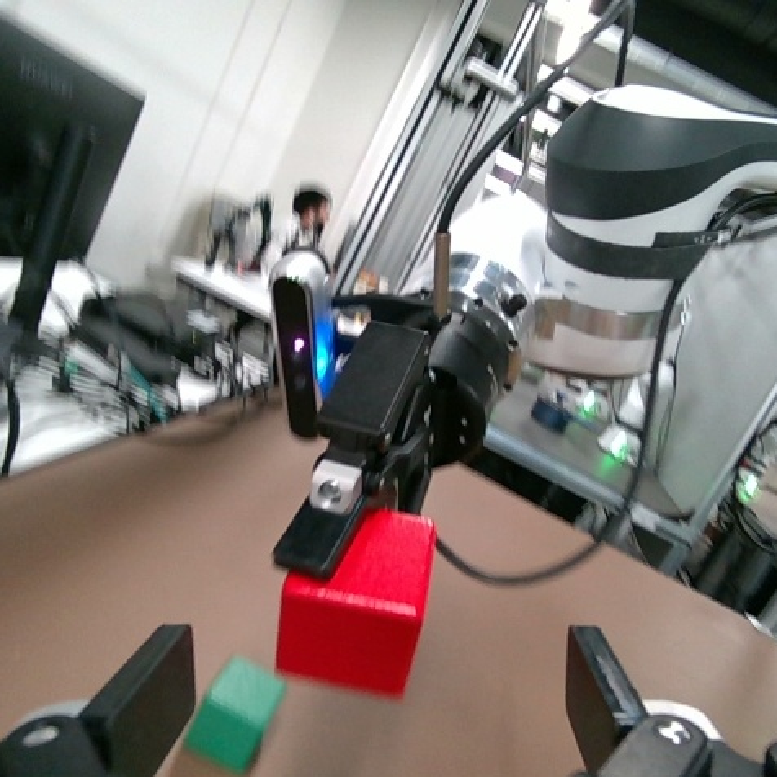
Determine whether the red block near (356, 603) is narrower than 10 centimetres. Yes
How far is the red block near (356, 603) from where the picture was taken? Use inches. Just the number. 10.4
